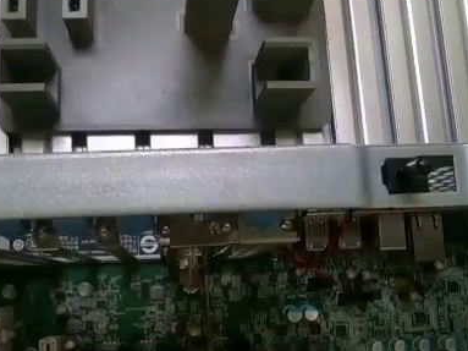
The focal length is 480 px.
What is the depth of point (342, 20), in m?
0.321
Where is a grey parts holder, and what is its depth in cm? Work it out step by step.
Position in the image: (284, 72)
Opposite edges: (284, 38), (284, 121)
Apparent size = 121 - 38 = 83 px
Physical size ≈ 5.1 cm
Distance = focal length × physical size / apparent size = 480 × 5.1 / 83 = 29.5 cm
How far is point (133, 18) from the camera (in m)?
0.307
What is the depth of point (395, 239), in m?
0.247
